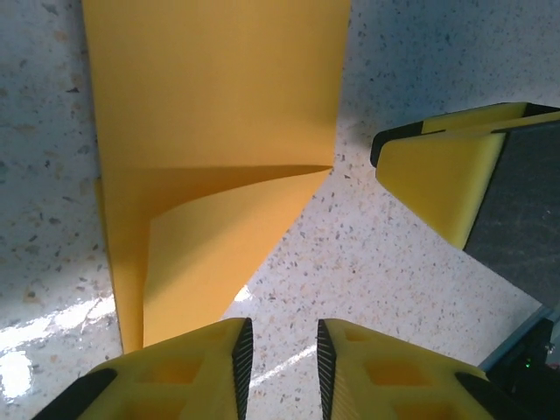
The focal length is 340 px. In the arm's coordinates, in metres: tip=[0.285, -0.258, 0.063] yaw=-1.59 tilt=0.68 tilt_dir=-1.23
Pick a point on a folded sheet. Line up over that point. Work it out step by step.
Folded sheet: pixel (219, 114)
Where the gripper would land: (204, 270)
Offset right in the picture ≈ 0.009 m
Offset up in the picture ≈ 0.059 m
Picture right, in the arm's axes = (cos(yaw), sin(yaw)) = (cos(-1.59), sin(-1.59)) = (-0.019, -1.000)
Picture up, in the arm's axes = (-sin(yaw), cos(yaw)) = (1.000, -0.019)
Move = offset right · picture right + offset up · picture up = 0.009 · (-0.019, -1.000) + 0.059 · (1.000, -0.019) = (0.059, -0.010) m
New position = tip + move = (0.285, -0.258) + (0.059, -0.010) = (0.344, -0.268) m
Distance to move = √(0.059² + (-0.010)²) = 0.060 m
Already lined up (within 0.02 m)? 0.060 ≥ 0.02, so no
